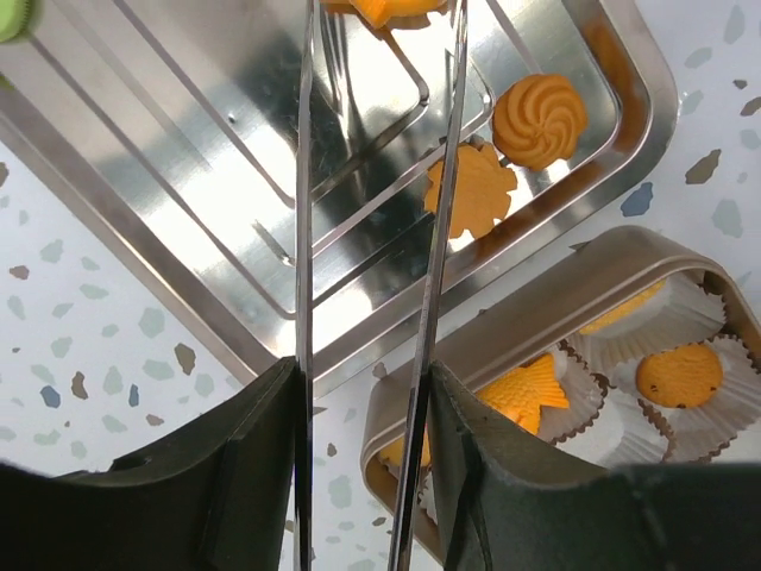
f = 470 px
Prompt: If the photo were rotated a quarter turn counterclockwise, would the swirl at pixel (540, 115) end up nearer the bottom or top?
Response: Top.

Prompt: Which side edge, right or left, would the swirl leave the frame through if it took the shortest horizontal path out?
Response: Right.

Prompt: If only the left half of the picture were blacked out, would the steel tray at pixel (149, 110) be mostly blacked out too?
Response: Yes.

